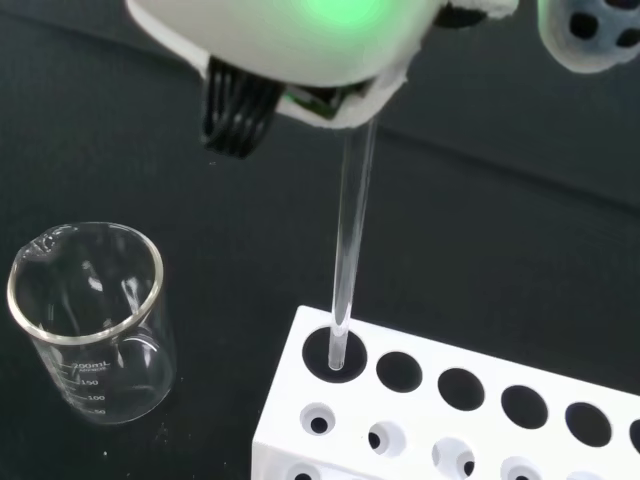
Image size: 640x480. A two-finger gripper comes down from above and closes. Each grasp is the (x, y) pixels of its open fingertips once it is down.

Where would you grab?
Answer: [[2, 346], [186, 280]]

